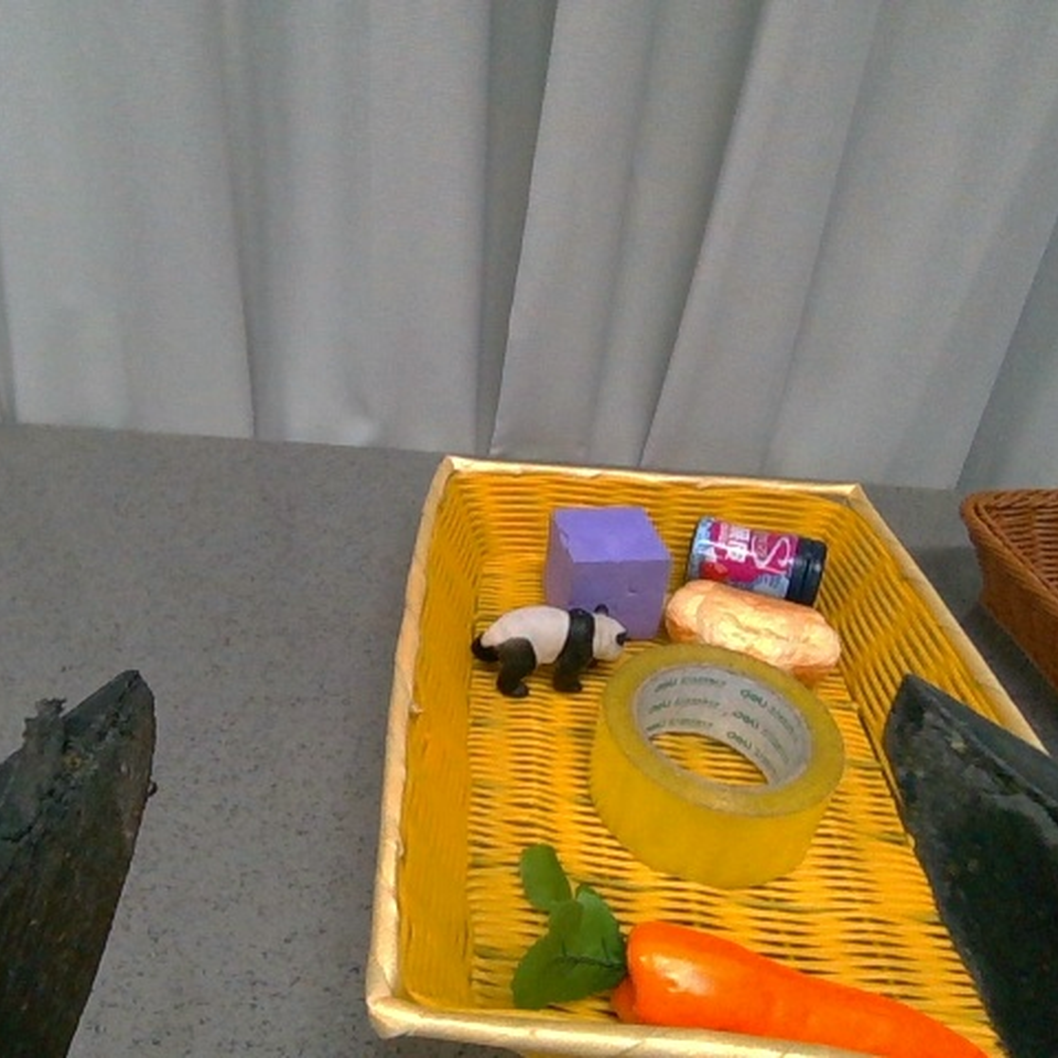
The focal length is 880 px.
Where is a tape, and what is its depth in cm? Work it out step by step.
Location: (699, 827)
Endpoints: (600, 716), (821, 816)
Apparent size = sqrt((821 - 600)^2 + (816 - 716)^2) = 243 px
Actual size: about 10.1 cm
Distance from the camera = focal length * actual size / apparent size = 880 * 10.1 / 243 = 36.6 cm
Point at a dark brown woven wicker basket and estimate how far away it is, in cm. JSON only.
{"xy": [1056, 549], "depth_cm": 59.3}
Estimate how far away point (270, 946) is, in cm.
36.5
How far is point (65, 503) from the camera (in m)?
0.641
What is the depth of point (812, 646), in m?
0.479
